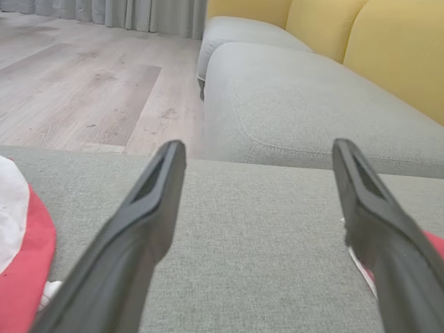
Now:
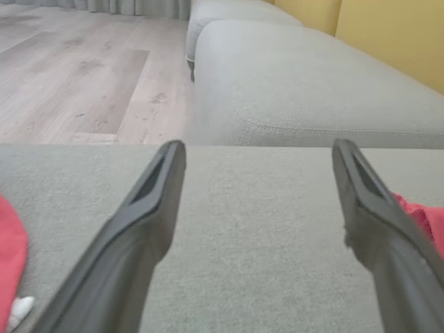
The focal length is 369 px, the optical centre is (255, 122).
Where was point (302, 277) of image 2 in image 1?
[297, 282]
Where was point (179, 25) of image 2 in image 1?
[192, 44]
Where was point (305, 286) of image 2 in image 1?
[300, 290]
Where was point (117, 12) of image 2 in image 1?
[132, 28]
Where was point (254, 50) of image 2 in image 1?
[263, 74]
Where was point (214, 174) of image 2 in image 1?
[222, 187]
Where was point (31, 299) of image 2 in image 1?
[59, 283]
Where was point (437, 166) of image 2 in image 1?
[431, 193]
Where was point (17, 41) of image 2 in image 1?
[35, 51]
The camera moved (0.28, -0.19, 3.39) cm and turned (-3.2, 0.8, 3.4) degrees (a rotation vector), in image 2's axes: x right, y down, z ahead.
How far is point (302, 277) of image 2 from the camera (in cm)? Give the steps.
In image 1: (297, 282)
Lens distortion: small
Corrected for the turn = (297, 282) rotated by (3.2, -0.8, -3.4) degrees = (300, 255)
Disparity in y = 255 - 277 = -22 px
Pixels from centre = 255 - 122 = 133 px
Depth = (focal length × move down - pixels from centre × move ahead) / disparity = (369 × (-0.19) - 133 × 3.39) / (-22) = (-70.11 - 450.87) / (-22) = -520.98 / (-22) = 23.7 cm
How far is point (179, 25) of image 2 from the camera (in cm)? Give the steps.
In image 1: (192, 44)
Lens distortion: small
Corrected for the turn = (192, 44) rotated by (3.2, -0.8, -3.4) degrees = (181, 26)
Disparity in x = 181 - 179 = 2 px, too small to triangulate
Depth ≈ 317.1 cm
